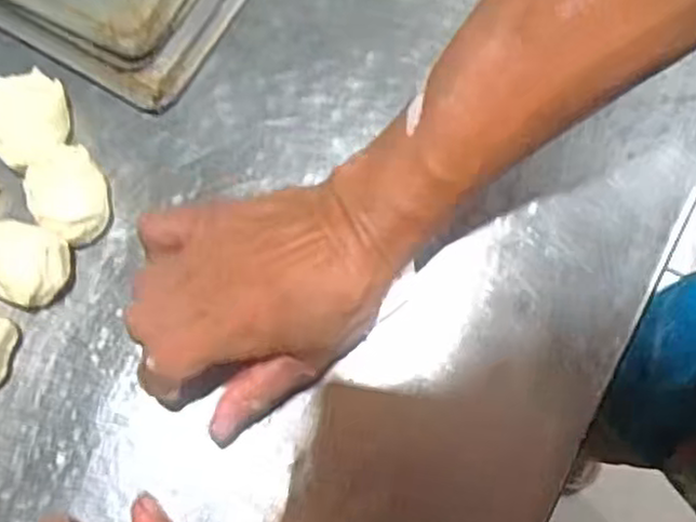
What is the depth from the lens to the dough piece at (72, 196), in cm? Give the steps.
Edges: (44, 156), (97, 239)
Actual size across the line of sight ~ 5.3 cm
Size in the image = sqrt((97 - 44)**2 + (239 - 156)**2) = 98 px
Focal length ~ 760 px
Distance from the camera = focal length * actual size / size in the image = 760 * 5.3 / 98 = 41.1 cm
